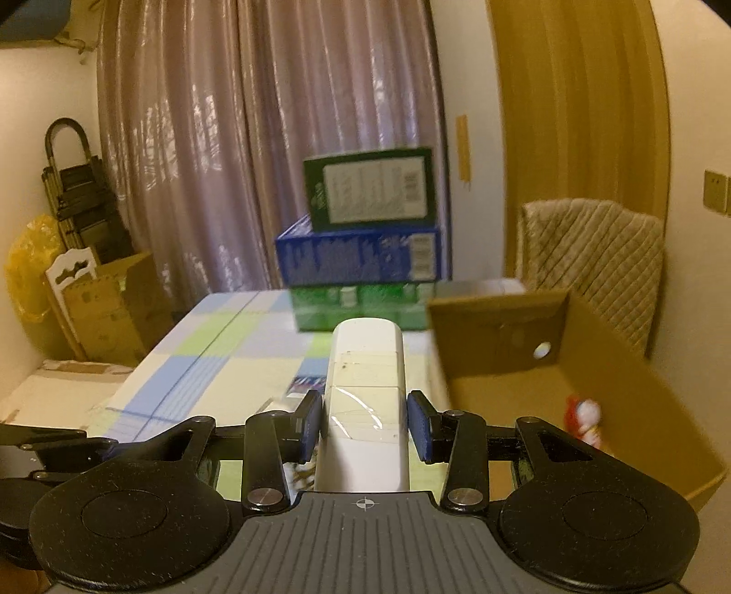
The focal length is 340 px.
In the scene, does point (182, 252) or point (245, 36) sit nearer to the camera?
point (245, 36)

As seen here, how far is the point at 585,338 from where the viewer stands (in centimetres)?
37.6

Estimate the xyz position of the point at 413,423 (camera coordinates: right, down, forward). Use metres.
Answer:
(0.018, 0.040, 0.122)

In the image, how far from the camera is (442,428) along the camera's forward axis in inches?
3.87

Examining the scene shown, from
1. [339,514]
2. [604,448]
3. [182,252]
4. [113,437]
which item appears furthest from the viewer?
[182,252]

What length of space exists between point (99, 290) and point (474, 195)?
1365mm

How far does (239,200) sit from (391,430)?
1.653 meters

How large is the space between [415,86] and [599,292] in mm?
1151

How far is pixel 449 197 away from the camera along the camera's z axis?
142.6 centimetres

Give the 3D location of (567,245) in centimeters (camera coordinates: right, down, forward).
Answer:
(44.2, -15.6, 64.2)

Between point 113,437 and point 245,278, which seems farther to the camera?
point 245,278

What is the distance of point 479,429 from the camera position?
0.276ft

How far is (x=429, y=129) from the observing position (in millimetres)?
1307

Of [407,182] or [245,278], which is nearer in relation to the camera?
[407,182]

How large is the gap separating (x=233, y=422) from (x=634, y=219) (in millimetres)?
910

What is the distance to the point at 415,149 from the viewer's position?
455mm

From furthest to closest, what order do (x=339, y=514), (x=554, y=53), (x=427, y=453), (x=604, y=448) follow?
(x=554, y=53) > (x=604, y=448) > (x=427, y=453) > (x=339, y=514)

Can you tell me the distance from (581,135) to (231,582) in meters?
0.854

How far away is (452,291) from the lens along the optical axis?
0.716 meters

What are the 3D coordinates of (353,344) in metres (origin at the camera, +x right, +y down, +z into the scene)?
(-0.006, 0.013, 0.163)

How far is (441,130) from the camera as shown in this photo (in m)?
1.278

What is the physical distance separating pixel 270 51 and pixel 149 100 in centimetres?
71.5

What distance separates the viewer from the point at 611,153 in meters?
0.573
